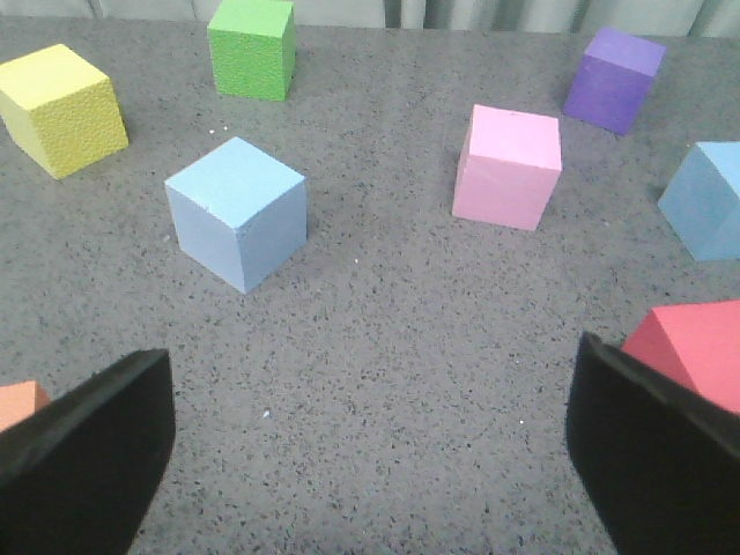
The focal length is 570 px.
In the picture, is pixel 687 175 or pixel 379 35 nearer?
pixel 687 175

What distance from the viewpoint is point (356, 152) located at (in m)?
0.466

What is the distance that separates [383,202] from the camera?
42.8 cm

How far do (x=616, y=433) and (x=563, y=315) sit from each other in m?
0.298

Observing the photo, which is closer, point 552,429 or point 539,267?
point 552,429

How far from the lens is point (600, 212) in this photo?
44.0cm

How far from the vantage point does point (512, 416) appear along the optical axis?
0.320 metres

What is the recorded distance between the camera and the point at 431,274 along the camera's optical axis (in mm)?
384

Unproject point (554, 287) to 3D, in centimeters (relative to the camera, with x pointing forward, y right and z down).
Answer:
(38.5, 12.4, 2.4)

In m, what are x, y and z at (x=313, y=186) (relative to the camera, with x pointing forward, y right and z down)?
(0.434, -0.044, -0.050)

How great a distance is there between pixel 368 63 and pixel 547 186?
0.834 ft

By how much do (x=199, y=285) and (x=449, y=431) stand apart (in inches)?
7.03

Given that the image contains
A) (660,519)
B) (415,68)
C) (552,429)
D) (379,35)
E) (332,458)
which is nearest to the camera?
(660,519)

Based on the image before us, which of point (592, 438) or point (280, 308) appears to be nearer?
point (592, 438)

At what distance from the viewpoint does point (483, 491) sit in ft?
0.955

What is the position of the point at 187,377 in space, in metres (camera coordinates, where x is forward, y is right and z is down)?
(0.320, -0.103, 0.071)

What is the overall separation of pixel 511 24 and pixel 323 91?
259mm

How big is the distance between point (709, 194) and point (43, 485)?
43.3 centimetres

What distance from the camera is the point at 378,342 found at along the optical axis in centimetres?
34.5

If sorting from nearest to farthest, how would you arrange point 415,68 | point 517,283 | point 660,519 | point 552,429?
point 660,519, point 552,429, point 517,283, point 415,68

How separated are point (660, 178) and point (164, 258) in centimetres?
39.5

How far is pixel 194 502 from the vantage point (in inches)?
10.92

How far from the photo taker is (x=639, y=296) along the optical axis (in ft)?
1.267
